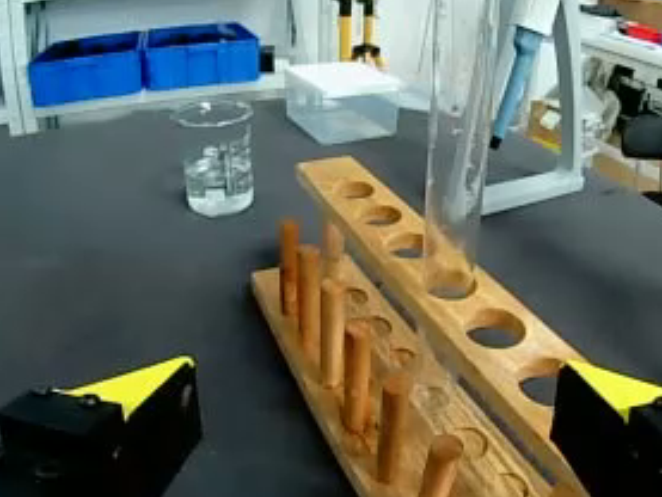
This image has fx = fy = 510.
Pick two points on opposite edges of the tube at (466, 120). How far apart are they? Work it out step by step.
Real size ≈ 2.0 cm
Edge pixels: (430, 118), (489, 122)
Apparent size = √((489 − 430)² + (122 − 118)²) = 59 px
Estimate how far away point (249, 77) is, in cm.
172.6
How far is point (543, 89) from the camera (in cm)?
320.2
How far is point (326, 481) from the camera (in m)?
0.194
